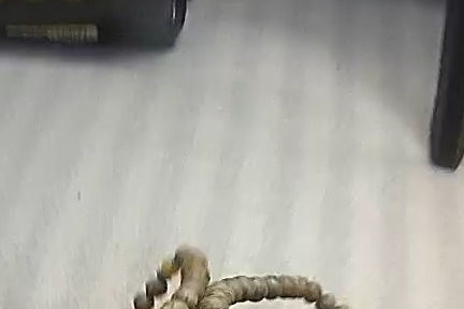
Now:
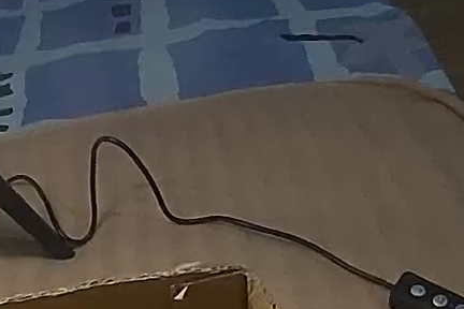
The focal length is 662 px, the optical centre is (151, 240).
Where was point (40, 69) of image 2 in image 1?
out of view
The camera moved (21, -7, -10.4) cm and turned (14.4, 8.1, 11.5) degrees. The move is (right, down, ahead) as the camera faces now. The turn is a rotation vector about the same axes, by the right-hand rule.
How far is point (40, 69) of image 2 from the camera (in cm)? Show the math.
Same point in image 1: out of view, so can't triangulate
Depth: about 65.5 cm
